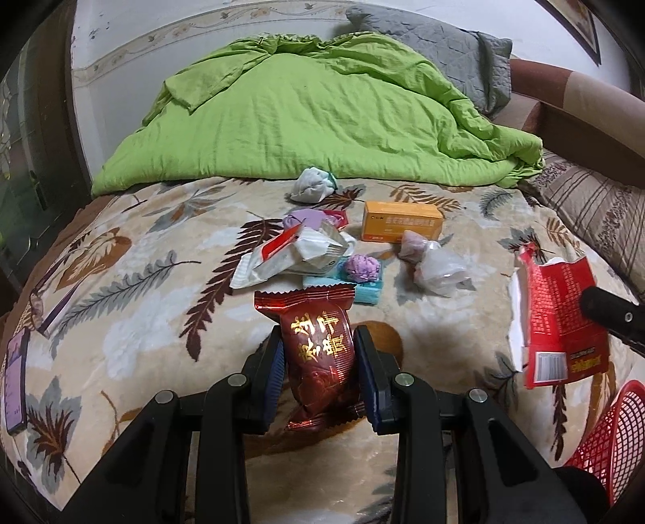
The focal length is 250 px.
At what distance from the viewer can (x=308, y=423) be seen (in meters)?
0.09

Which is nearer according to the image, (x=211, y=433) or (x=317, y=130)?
(x=211, y=433)

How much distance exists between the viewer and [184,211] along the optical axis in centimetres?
36.6

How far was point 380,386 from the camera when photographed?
0.08m

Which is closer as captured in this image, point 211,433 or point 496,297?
point 211,433

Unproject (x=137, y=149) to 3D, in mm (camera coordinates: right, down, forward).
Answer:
(-444, -288, 424)

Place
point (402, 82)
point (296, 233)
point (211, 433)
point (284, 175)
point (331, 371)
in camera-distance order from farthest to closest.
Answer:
point (402, 82), point (284, 175), point (296, 233), point (331, 371), point (211, 433)

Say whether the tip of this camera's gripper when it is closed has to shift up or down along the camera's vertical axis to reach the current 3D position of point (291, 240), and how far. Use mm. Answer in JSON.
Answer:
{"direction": "up", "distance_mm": 61}

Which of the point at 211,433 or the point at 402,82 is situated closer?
the point at 211,433

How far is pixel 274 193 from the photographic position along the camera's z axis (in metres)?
0.43

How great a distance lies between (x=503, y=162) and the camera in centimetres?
49.8

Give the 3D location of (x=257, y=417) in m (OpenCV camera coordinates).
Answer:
(-0.020, 0.047, 0.066)

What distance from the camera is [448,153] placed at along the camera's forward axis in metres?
0.56

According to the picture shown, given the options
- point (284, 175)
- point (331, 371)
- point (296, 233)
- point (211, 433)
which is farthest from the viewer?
point (284, 175)

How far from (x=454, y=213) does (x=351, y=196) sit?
181mm

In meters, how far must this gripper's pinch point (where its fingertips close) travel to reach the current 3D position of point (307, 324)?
0.03

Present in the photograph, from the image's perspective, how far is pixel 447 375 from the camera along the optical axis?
0.17m

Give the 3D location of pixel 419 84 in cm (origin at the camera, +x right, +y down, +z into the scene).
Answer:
(29.1, -54.5, 53.9)

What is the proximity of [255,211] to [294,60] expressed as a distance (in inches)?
20.34

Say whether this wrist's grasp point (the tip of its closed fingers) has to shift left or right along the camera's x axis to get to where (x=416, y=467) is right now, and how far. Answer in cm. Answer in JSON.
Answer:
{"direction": "right", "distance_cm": 2.3}

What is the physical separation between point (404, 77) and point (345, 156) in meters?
0.38

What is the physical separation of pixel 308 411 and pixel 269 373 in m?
0.03

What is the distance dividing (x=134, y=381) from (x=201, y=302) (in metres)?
0.11

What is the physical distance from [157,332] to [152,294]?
5.7cm

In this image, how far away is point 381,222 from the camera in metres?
0.29

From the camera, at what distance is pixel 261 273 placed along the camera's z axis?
235mm

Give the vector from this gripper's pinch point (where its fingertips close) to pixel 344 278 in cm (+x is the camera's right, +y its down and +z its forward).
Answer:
(2.2, -2.5, 10.8)
